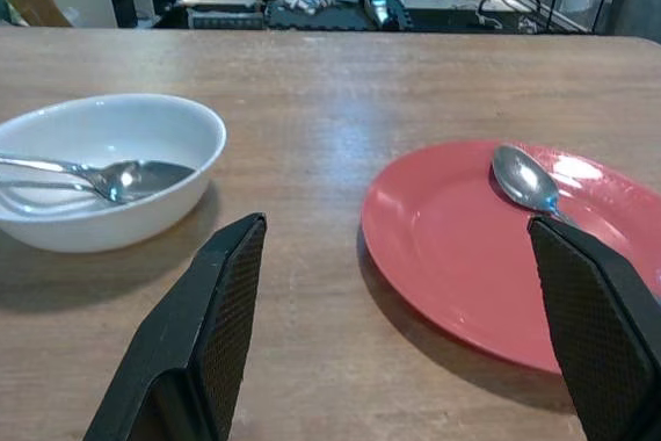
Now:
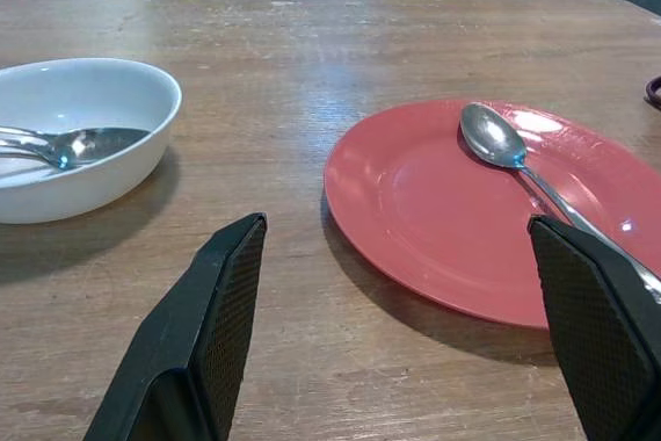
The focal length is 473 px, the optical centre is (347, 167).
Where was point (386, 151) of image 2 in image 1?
[420, 191]
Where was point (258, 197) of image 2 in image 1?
[295, 233]
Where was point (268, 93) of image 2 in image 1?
[302, 129]
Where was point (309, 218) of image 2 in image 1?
[345, 256]
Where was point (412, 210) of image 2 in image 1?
[446, 251]
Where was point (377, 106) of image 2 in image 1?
[408, 144]
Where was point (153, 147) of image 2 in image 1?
[199, 184]
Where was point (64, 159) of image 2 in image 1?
[113, 191]
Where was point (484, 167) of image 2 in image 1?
[516, 209]
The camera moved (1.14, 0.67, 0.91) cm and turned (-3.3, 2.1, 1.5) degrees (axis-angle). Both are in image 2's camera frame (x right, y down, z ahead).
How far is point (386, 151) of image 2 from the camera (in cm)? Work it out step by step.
Match in image 1: (420, 191)
Lens distortion: small
Without the rotation = (420, 191) rotated by (3.3, -2.1, -1.5) degrees = (403, 162)
Shift in x = 403 - 386 = 17 px
Pixels from centre = 403 - 347 = 56 px
Depth = (focal length * move right - pixels from centre * move ahead) / shift = (473 * 1.14 - 56 * 0.91) / 17 = (539.22 - 50.96) / 17 = 488.26 / 17 = 28.7 cm
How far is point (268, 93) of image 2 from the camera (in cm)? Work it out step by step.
Match in image 1: (302, 129)
Lens distortion: small
Without the rotation = (302, 129) rotated by (3.3, -2.1, -1.5) degrees = (283, 103)
Shift in x = 283 - 268 = 15 px
Pixels from centre = 283 - 347 = -64 px
Depth = (focal length * move right - pixels from centre * move ahead) / shift = (473 * 1.14 - (-64) * 0.91) / 15 = (539.22 - (-58.24)) / 15 = 597.46 / 15 = 39.8 cm
